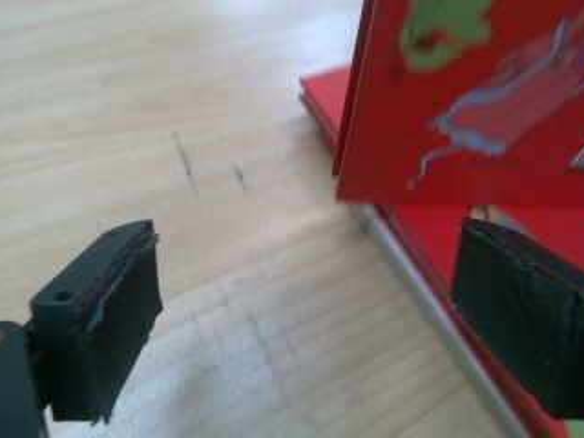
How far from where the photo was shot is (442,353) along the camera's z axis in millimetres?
144

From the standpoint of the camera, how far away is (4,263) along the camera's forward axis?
0.147m

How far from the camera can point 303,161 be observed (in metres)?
0.188

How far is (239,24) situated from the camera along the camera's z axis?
0.246m

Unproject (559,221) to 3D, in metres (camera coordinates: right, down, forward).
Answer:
(0.097, 0.001, 0.150)

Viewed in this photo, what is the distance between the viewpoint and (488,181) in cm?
14.2

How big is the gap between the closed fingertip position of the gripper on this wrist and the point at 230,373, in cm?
5.4

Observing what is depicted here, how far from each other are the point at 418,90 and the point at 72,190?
5.72 inches

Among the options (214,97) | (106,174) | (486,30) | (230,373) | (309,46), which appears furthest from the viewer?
(309,46)

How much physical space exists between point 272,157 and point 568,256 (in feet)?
0.398

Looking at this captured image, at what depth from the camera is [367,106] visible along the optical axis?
117 millimetres

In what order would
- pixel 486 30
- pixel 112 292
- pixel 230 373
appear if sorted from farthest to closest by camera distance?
pixel 230 373 > pixel 486 30 > pixel 112 292

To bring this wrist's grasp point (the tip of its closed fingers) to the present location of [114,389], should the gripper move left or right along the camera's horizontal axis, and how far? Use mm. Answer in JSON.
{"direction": "left", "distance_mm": 34}

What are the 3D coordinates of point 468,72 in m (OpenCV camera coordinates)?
(0.047, -0.040, 0.110)

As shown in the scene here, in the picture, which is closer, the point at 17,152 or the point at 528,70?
the point at 528,70

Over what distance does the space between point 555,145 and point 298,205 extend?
9.3 cm

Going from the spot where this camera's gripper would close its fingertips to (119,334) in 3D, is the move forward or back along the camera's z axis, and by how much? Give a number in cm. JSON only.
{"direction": "back", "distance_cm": 4.1}

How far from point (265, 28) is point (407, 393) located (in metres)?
0.217

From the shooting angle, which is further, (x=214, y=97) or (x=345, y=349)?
(x=214, y=97)

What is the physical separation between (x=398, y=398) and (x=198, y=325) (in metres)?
0.073

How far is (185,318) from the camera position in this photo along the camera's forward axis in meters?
0.142

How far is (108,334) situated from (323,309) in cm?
9.3

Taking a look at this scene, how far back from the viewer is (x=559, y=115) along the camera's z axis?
4.81 inches

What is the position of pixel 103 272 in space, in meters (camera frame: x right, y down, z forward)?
(-0.035, 0.010, 0.070)

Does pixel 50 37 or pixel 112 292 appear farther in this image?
pixel 50 37

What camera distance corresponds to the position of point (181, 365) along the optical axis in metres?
0.134

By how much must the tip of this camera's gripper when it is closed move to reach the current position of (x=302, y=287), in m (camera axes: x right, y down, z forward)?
(0.002, 0.019, 0.039)
